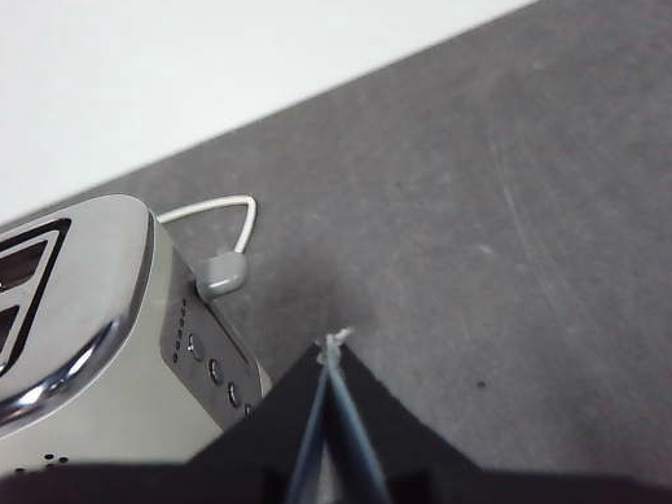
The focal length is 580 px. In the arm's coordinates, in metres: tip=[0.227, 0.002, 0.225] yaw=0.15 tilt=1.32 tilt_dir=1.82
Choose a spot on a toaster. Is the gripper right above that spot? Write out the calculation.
Toaster: pixel (57, 323)
Going straight down, the gripper lands: below the image
Gap right in the image ≈ -0.136 m
Gap up in the image ≈ 0.085 m
Image right, in the arm's axes = (cos(yaw), sin(yaw)) = (cos(0.15), sin(0.15)) = (0.989, 0.149)
Image up, in the arm's axes = (-sin(yaw), cos(yaw)) = (-0.149, 0.989)
Move = gap right × image right + gap up × image up = -0.136 × (0.989, 0.149) + 0.085 × (-0.149, 0.989) = (-0.147, 0.064) m
Goal = tip + move = (0.227, 0.002) + (-0.147, 0.064) = (0.080, 0.066) m
Length of the move = √((-0.147)² + 0.064²) = 0.160 m
Lined up (within 0.02 m)? 0.160 ≥ 0.02, so no
